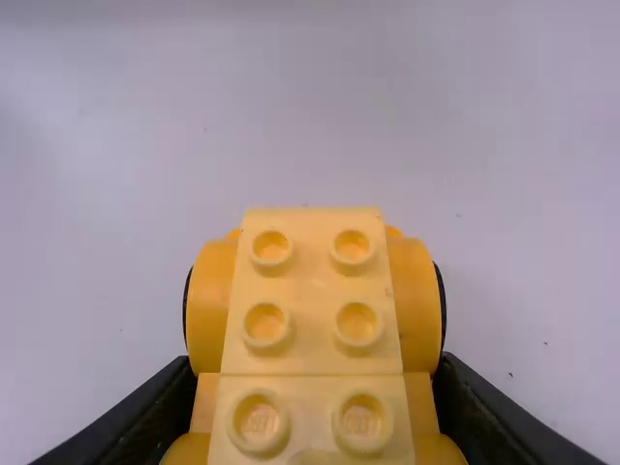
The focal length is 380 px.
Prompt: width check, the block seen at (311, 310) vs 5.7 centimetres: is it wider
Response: No

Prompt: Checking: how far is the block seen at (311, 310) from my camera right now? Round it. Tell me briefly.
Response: The distance between the lens and the block seen at (311, 310) is 7 centimetres.

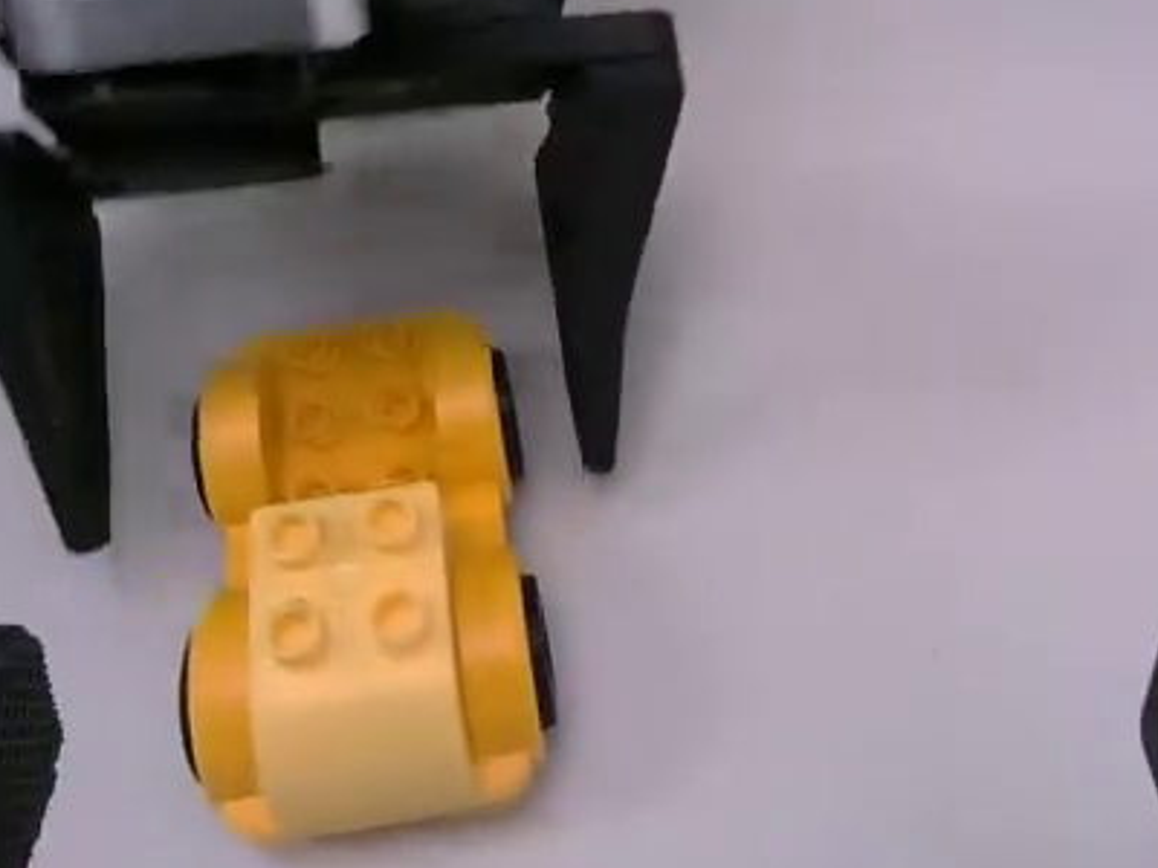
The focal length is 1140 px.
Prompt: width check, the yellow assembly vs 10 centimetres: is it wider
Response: No

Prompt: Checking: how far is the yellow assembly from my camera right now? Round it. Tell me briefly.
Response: The distance between the lens and the yellow assembly is 17 centimetres.

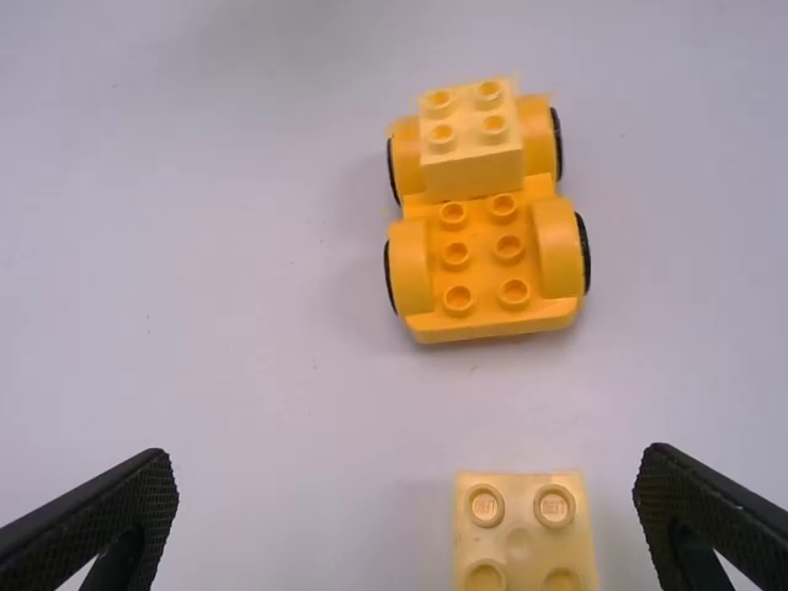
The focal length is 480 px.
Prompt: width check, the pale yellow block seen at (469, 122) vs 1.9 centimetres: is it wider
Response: Yes

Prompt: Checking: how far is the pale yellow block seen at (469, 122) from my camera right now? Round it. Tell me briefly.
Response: The distance between the lens and the pale yellow block seen at (469, 122) is 16 centimetres.

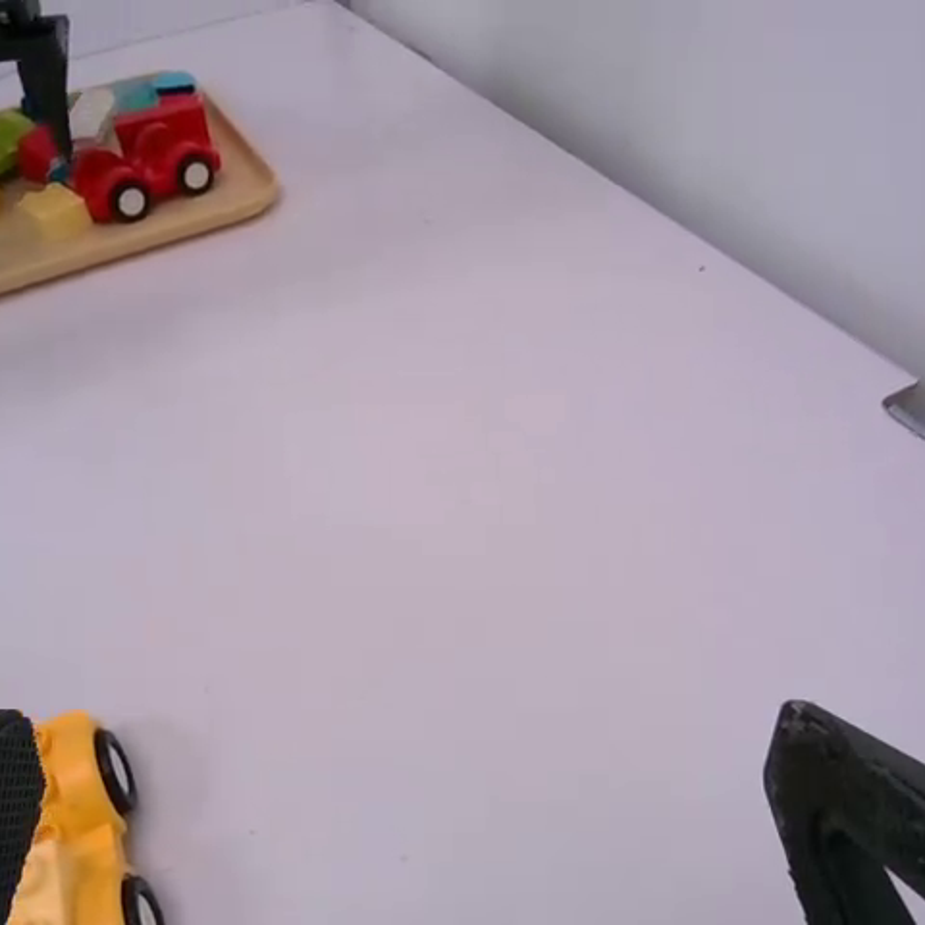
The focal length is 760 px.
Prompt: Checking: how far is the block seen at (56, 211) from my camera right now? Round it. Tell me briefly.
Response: The distance between the lens and the block seen at (56, 211) is 48 centimetres.

